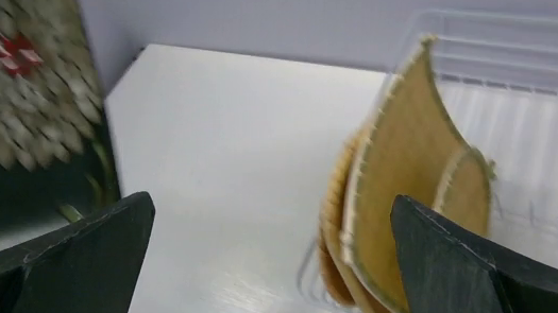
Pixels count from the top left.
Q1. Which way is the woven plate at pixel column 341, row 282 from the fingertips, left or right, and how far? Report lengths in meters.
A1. right by 0.052 m

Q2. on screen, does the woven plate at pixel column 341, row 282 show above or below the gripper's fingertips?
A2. below

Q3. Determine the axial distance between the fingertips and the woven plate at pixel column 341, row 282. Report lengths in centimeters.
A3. 5.9 cm

